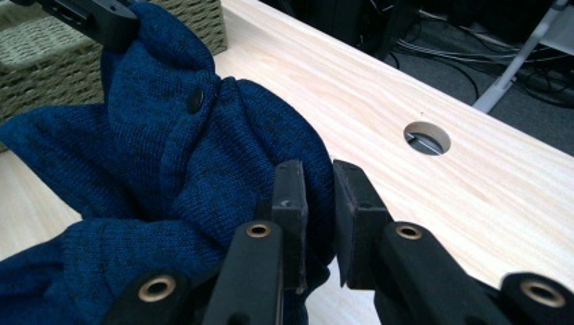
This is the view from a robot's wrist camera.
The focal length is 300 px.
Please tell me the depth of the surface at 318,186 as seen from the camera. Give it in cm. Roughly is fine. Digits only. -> 10
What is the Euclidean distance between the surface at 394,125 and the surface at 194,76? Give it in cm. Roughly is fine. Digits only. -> 26
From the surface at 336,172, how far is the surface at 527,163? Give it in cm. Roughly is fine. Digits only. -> 31
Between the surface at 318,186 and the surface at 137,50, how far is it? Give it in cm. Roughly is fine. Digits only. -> 11
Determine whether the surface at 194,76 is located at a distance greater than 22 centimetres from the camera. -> Nope.
